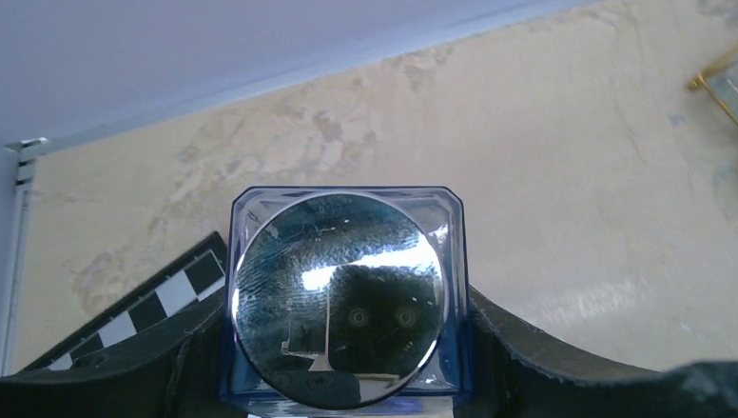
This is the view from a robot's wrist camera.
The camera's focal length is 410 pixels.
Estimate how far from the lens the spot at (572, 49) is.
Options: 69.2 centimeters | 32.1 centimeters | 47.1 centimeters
47.1 centimeters
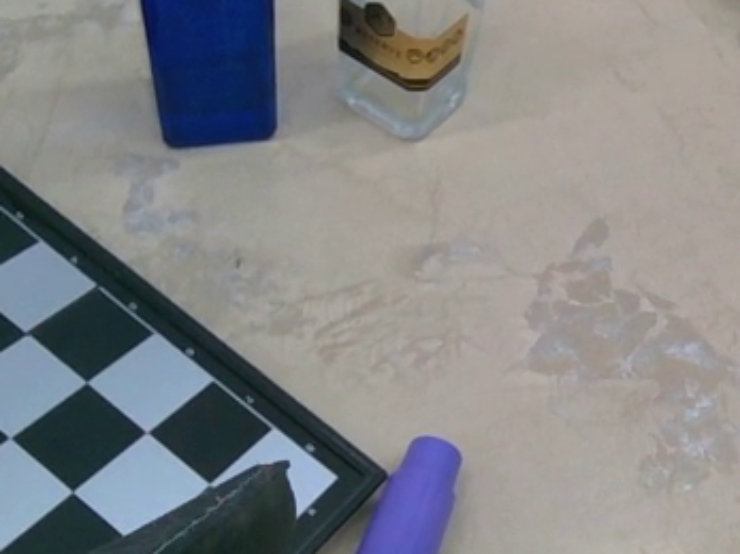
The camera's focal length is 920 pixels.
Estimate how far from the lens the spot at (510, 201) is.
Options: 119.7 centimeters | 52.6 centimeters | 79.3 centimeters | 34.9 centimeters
52.6 centimeters
